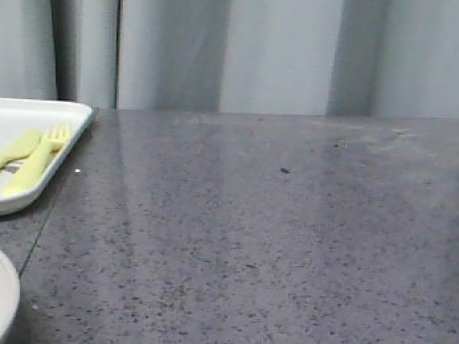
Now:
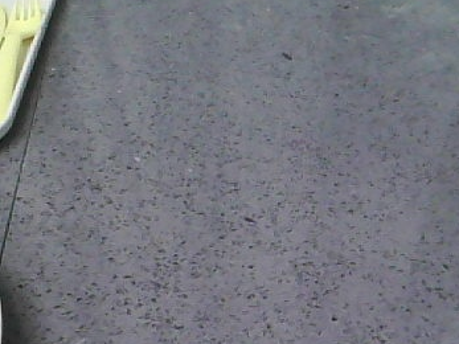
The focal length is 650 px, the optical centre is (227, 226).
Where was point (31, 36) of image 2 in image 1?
[59, 148]
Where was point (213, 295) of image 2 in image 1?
[217, 313]
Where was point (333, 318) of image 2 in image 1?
[331, 332]
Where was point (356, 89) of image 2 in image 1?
[347, 192]
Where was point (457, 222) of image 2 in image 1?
[444, 275]
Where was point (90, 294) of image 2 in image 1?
[100, 308]
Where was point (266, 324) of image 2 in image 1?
[267, 334]
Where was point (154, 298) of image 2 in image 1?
[160, 313]
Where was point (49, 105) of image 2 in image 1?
[71, 190]
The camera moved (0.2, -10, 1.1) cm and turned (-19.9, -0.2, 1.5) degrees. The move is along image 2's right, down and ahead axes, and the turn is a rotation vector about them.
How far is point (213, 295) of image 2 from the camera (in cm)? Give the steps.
In image 1: (217, 313)
Lens distortion: small
With the camera's turn undone = (217, 313) rotated by (19.9, 0.2, -1.5) degrees = (218, 85)
Disparity in y = 85 - 295 = -210 px
Pixels from centre = 85 - 226 = -141 px
Depth = (focal length × move down - pixels from centre × move ahead) / disparity = (650 × (-10) - (-141) × 1.1) / (-210) = (-6500 - (-155.1)) / (-210) = -6344.9 / (-210) = 30.2 cm
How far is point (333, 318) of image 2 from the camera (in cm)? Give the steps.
In image 1: (331, 332)
Lens distortion: small
With the camera's turn undone = (331, 332) rotated by (19.9, 0.2, -1.5) degrees = (334, 101)
Disparity in y = 101 - 318 = -217 px
Pixels from centre = 101 - 226 = -125 px
Depth = (focal length × move down - pixels from centre × move ahead) / disparity = (650 × (-10) - (-125) × 1.1) / (-217) = (-6500 - (-137.5)) / (-217) = -6362.5 / (-217) = 29.3 cm
